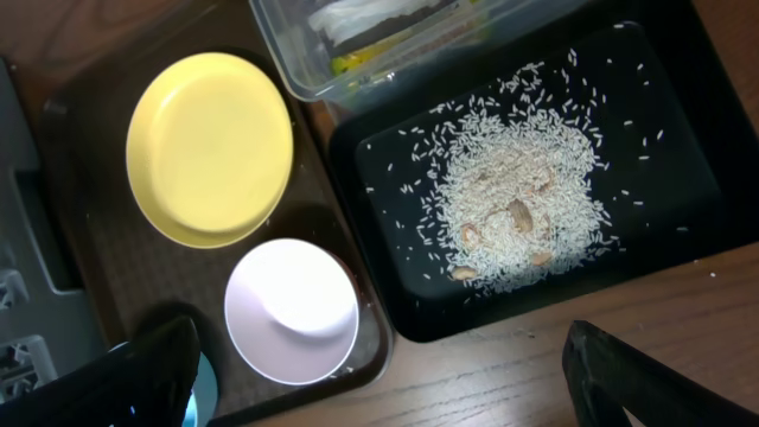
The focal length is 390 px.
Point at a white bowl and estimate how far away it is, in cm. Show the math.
Pixel: (291, 301)
Opposite edges: (291, 240), (291, 384)
Apparent span = 384 − 240 = 144 px
Real span ≈ 12.1 cm
Distance = focal length × real span / apparent span = 390 × 12.1 / 144 = 32.8 cm
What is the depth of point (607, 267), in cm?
29.5
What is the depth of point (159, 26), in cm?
39.5
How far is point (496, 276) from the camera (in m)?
0.32
